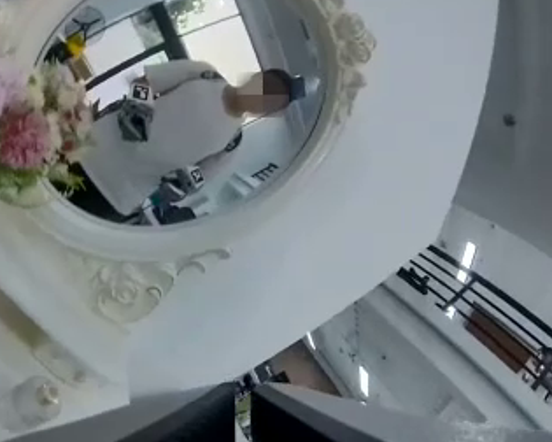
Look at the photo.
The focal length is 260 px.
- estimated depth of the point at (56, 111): 38 cm
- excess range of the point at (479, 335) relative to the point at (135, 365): 185 cm
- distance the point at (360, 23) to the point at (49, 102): 57 cm
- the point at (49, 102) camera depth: 36 cm
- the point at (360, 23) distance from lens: 44 cm
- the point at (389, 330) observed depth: 269 cm
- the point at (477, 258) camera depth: 353 cm
